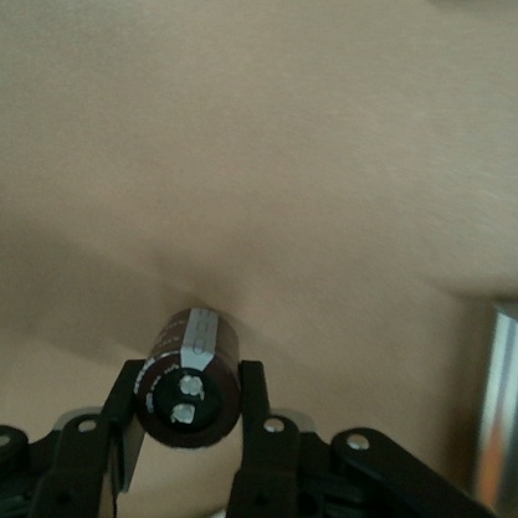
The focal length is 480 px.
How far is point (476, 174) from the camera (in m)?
0.158
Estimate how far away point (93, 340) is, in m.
0.176
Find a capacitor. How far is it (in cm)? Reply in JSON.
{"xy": [186, 390], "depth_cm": 13.2}
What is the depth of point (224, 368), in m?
0.132
